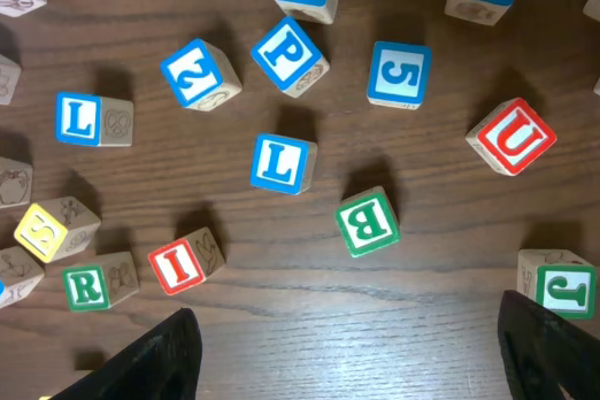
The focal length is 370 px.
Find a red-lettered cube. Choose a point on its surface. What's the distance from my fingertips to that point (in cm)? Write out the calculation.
Where the fingertips would meet: pixel (336, 332), depth ≈ 9.5 cm
Red-lettered cube: pixel (186, 260), depth ≈ 22.7 cm
Forward = object depth - fingertip depth = 22.7 - 9.5 = 13.2 cm
Right of the fingertips ≈ -9.2 cm
Down from the fingertips ≈ 0.5 cm
Distance = √(forward² + right² + down²) = √(13.2² + (-9.2)² + 0.5²) = 16.1 cm
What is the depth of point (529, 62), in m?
0.215
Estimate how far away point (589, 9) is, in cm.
20.2
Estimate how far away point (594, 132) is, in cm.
21.5
